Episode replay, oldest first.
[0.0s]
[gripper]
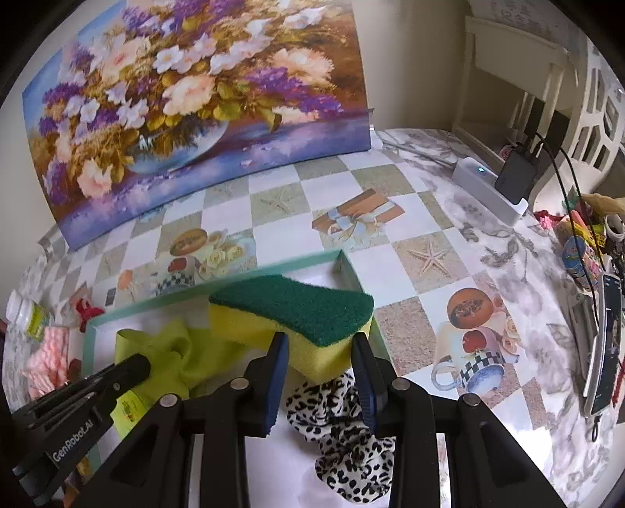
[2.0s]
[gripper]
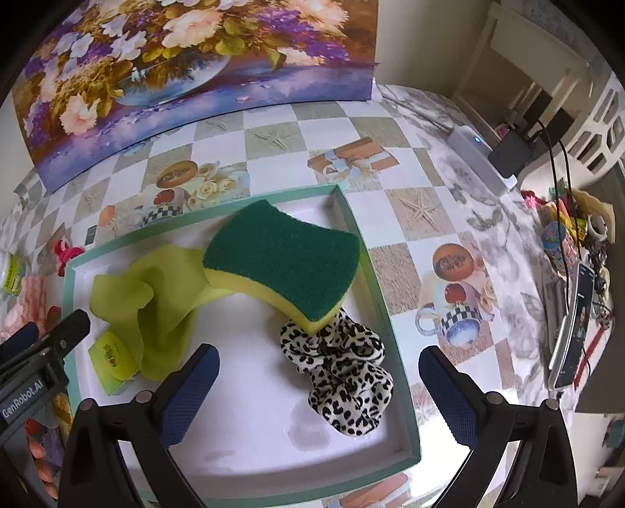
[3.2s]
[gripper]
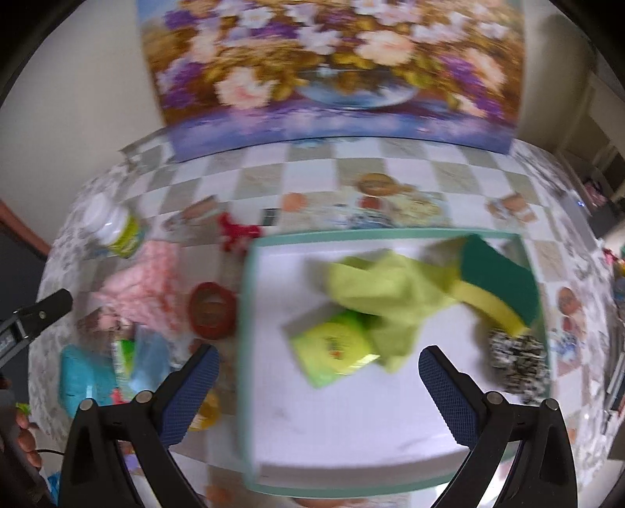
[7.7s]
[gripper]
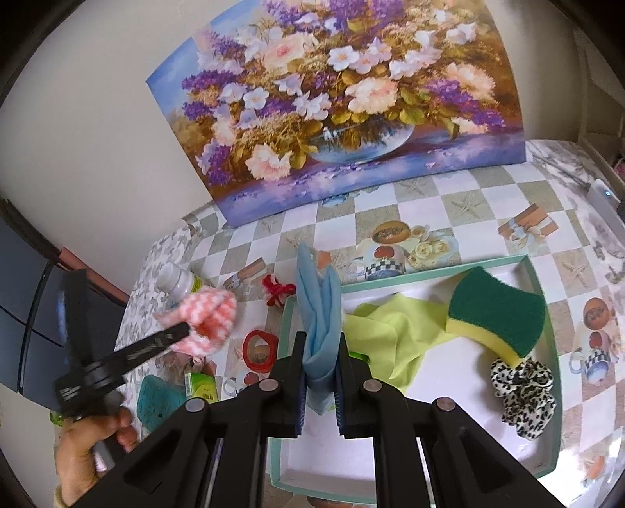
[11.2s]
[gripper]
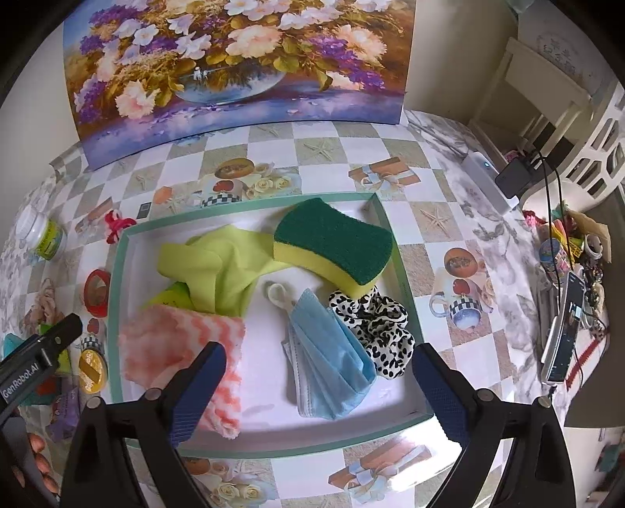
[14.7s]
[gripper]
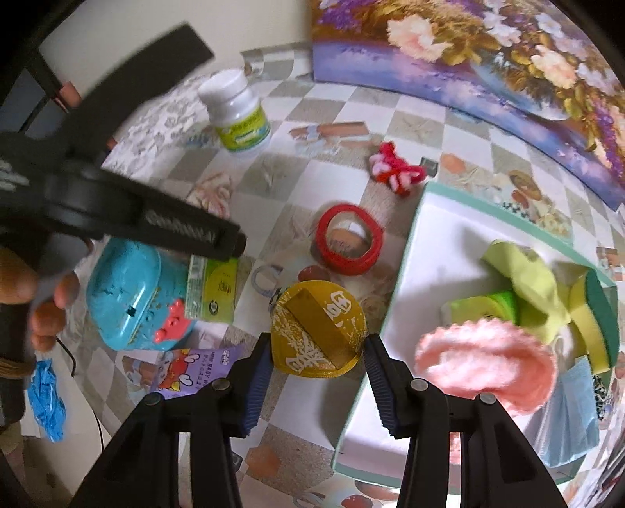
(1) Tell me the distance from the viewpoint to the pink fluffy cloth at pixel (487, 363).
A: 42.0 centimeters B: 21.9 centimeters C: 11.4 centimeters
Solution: C
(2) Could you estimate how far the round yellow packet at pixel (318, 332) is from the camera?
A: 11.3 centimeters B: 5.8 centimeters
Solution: A
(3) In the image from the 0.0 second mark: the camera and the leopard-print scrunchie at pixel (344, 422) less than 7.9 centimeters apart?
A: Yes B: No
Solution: B
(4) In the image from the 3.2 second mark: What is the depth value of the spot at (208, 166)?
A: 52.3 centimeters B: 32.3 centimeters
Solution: B
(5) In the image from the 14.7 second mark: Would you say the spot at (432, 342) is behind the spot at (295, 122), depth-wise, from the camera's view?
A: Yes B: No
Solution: B
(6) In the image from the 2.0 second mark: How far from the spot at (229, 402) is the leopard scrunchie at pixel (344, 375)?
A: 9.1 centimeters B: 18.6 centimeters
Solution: A
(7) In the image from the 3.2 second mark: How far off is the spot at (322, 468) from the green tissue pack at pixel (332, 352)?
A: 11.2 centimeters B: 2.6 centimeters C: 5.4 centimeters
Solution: A
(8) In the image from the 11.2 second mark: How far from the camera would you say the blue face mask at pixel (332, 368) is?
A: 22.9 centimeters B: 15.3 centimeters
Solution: B
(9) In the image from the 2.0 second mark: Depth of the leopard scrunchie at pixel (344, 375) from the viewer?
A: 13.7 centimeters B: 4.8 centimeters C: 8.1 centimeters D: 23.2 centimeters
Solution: A
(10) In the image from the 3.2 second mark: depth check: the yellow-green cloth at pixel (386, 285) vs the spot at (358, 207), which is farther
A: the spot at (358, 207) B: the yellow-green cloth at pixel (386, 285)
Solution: A
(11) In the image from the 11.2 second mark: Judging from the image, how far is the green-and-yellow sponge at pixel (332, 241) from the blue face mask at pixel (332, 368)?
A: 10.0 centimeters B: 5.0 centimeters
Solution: A
